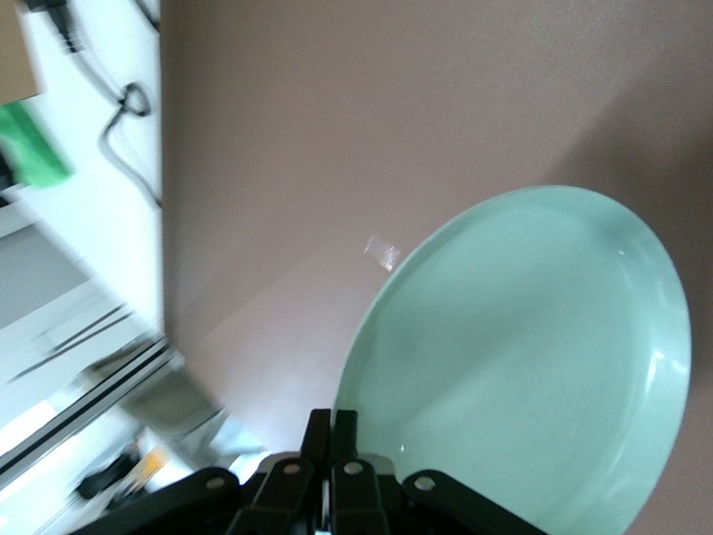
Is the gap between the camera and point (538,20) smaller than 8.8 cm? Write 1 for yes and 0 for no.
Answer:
0
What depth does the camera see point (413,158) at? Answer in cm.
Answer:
29.4 cm
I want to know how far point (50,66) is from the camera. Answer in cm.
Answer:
50.3 cm
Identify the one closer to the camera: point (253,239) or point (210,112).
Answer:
point (210,112)
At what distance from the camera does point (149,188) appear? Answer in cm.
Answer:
53.5 cm
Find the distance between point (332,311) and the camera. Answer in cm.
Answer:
45.3 cm
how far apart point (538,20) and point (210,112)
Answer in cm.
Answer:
28.7 cm
